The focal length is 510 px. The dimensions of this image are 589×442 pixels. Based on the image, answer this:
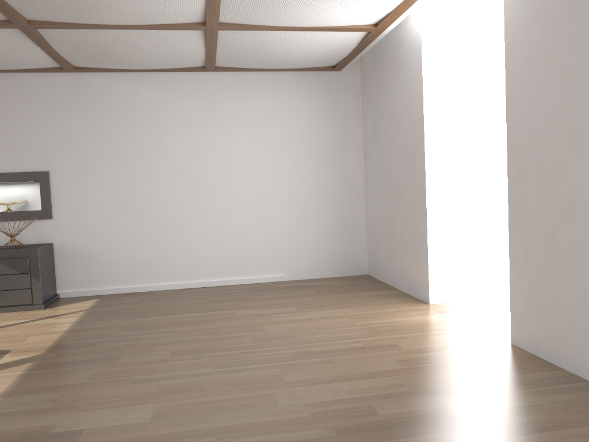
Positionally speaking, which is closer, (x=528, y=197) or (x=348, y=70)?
(x=528, y=197)

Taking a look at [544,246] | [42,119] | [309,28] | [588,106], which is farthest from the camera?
[42,119]

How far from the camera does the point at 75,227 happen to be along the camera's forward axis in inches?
218

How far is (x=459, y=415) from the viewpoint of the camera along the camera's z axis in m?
2.29

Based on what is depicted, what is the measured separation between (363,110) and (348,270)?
6.20ft

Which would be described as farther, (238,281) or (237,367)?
(238,281)

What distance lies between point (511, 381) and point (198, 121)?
4228 mm

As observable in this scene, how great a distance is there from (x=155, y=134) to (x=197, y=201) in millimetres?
870

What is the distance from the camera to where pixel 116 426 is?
2.33m

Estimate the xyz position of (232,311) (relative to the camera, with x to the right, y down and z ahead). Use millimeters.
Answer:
(-555, 801, 4538)

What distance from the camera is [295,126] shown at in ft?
19.3

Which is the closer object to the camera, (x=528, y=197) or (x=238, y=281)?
(x=528, y=197)

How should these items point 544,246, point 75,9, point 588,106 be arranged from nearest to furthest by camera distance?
point 588,106
point 544,246
point 75,9

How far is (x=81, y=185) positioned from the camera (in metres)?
5.51

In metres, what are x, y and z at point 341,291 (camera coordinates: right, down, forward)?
(0.48, 0.72, 5.19)

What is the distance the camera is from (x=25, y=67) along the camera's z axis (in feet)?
16.4

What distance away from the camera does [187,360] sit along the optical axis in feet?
10.6

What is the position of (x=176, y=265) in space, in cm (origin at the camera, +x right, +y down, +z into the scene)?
(-132, 50, 573)

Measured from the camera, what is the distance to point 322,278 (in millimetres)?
5976

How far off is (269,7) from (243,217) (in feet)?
8.92

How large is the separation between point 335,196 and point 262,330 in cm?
254

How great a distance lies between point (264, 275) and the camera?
5909 millimetres

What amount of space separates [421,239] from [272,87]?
252 centimetres
